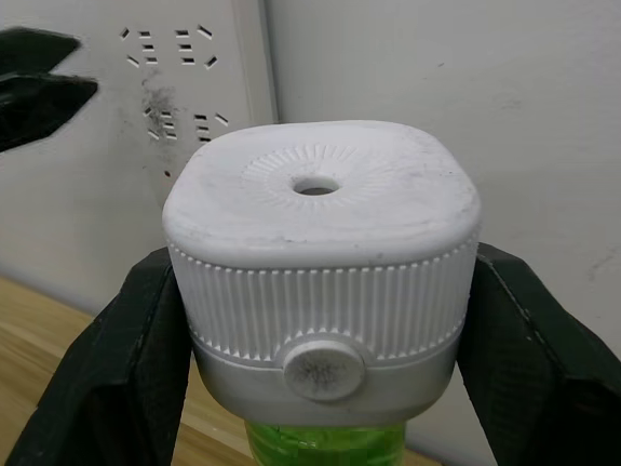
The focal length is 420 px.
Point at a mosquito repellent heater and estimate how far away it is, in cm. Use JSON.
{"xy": [322, 261], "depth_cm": 6.1}
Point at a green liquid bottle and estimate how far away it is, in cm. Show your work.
Position in the image: (324, 447)
Edges: (249, 443), (404, 445)
Apparent span = √((404 - 249)² + (445 - 443)²) = 155 px
Physical span ≈ 3.2 cm
Depth = focal length · physical span / apparent span = 420 · 3.2 / 155 = 8.7 cm
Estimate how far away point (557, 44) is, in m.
0.162
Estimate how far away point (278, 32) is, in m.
0.209
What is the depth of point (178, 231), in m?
0.067
